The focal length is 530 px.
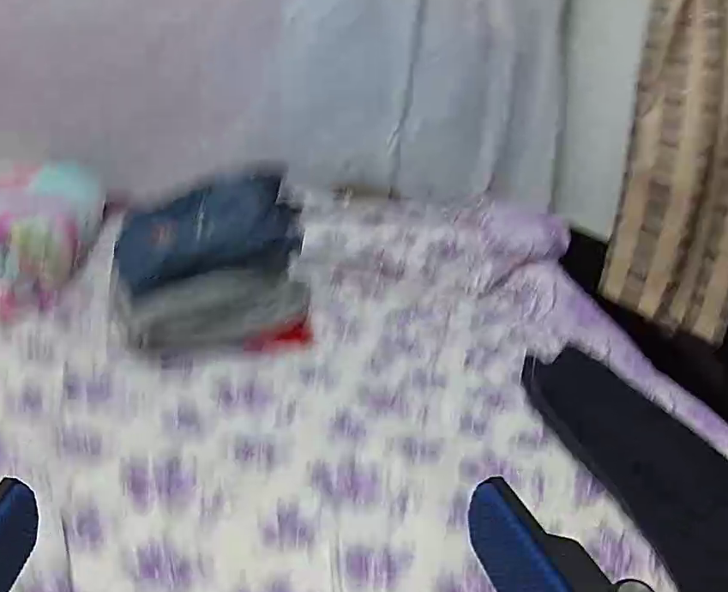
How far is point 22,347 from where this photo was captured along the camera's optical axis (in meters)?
0.503

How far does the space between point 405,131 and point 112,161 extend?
59.3 centimetres

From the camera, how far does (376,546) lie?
38.7 cm

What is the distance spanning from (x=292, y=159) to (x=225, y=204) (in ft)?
1.279

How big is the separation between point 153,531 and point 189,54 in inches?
34.22

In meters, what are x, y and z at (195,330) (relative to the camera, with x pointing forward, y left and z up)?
(0.602, 0.199, -0.040)

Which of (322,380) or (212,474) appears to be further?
(322,380)

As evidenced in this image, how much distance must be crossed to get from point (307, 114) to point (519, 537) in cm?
99.6

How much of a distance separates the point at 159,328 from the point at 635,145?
881mm

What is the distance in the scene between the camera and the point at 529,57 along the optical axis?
3.805 feet

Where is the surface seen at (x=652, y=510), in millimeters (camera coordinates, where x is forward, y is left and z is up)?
(483, -329, -219)

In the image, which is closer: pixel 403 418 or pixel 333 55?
pixel 403 418

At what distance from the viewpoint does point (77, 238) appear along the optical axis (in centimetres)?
73.0

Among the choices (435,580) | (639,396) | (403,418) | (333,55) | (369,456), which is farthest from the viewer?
(333,55)

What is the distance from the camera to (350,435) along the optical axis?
0.530m

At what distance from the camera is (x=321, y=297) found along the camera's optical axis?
86.2cm

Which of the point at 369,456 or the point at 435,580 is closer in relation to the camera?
the point at 435,580

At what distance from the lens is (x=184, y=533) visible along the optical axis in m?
0.350

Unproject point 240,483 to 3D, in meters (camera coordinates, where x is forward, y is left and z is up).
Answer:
(0.422, 0.102, -0.160)

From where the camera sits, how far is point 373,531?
0.401m

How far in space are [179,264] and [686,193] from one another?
2.837ft

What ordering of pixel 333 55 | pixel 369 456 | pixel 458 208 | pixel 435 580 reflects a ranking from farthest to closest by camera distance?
pixel 458 208, pixel 333 55, pixel 369 456, pixel 435 580

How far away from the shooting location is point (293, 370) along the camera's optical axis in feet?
2.071
